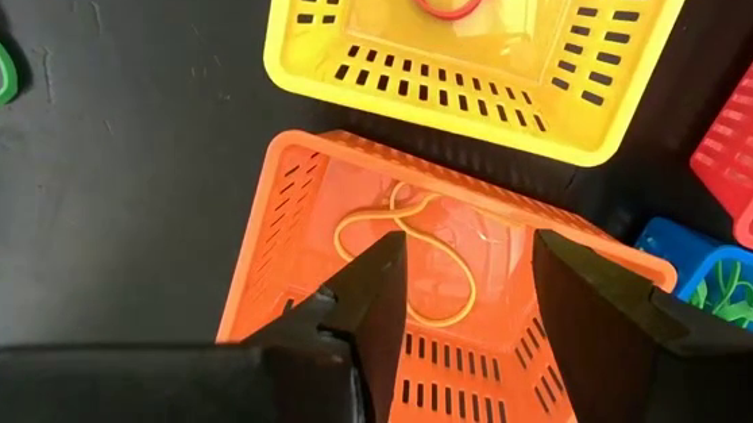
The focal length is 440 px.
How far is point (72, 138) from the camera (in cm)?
19.1
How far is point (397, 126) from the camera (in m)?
0.195
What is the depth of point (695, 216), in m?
0.215
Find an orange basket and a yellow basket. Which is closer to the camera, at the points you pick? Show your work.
Orange basket: pixel (475, 373), depth ≈ 22.1 cm
Yellow basket: pixel (521, 77), depth ≈ 18.4 cm
Compare the depths: 18.4 < 22.1
Closer: yellow basket
